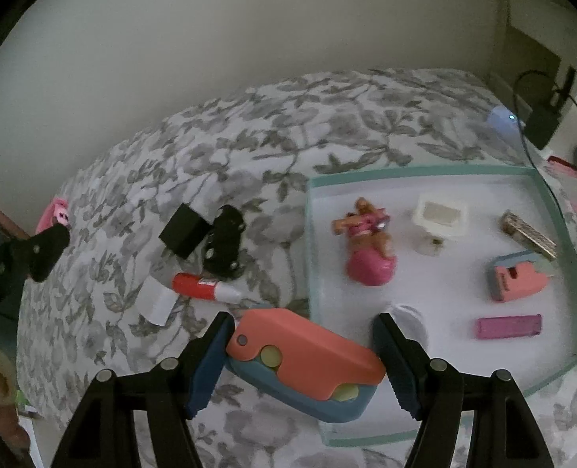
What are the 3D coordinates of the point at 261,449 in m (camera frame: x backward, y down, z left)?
(-0.150, 0.187, 0.027)

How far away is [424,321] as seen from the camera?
15.6 centimetres

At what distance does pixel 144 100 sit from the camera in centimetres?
44.6

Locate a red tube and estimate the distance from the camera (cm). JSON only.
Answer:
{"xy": [205, 287], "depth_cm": 21.8}

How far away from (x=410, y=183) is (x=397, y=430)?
23.7 centimetres

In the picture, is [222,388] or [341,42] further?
[341,42]

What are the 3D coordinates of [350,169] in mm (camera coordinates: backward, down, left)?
(-269, -76, -71)

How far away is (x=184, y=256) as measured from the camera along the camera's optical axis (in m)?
0.26

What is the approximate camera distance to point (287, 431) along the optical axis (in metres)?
0.16

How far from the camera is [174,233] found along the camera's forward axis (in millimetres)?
253

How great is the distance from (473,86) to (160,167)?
2.010 feet

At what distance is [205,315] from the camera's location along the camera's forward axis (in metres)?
0.23

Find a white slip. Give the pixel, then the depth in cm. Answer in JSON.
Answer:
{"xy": [156, 306], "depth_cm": 21.6}

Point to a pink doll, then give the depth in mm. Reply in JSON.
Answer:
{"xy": [366, 249], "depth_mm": 177}

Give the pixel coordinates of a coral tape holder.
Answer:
(514, 276)

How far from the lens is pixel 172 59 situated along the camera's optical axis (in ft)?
1.25

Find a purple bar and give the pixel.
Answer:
(509, 326)

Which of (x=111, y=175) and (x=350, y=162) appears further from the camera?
(x=111, y=175)

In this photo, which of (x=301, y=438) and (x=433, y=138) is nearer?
(x=301, y=438)

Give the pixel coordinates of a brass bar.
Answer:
(528, 233)

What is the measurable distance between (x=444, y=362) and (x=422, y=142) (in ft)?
0.94

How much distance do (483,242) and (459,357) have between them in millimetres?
117

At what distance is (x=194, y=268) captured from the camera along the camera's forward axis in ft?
0.84
